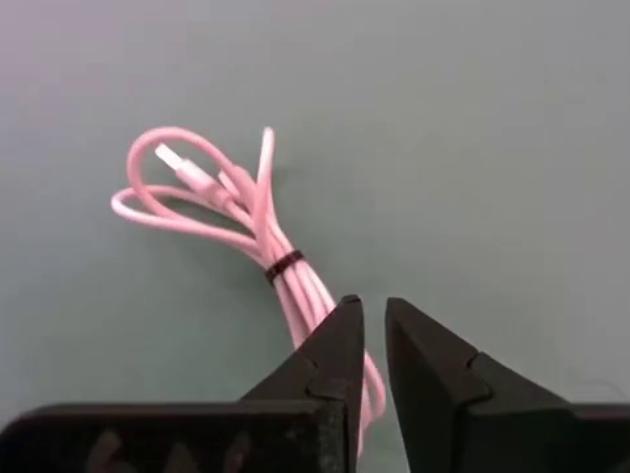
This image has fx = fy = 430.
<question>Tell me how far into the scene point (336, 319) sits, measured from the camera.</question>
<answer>Around 8.8 cm.</answer>
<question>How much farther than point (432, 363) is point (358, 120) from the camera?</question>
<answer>Around 8.6 cm.</answer>
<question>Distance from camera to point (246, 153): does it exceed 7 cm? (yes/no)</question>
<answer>Yes.</answer>
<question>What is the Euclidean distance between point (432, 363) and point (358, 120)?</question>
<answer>Around 10.7 cm.</answer>
